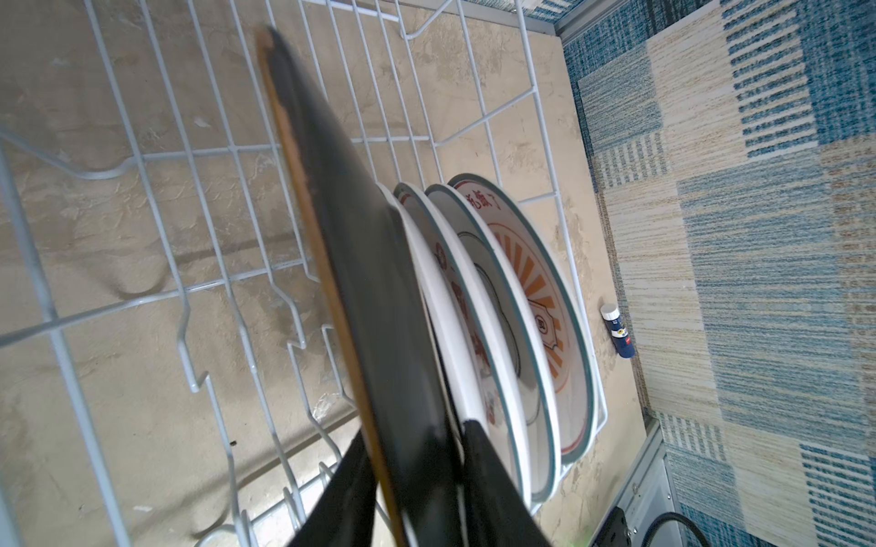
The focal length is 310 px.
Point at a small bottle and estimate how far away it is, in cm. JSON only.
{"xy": [609, 310], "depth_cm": 50.7}
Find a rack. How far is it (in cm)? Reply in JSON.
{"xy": [242, 527], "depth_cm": 21.4}
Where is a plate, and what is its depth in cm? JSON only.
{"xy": [524, 356], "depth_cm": 12.7}
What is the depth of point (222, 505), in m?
0.209
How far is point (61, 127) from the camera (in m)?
0.180
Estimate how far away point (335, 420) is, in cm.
25.6
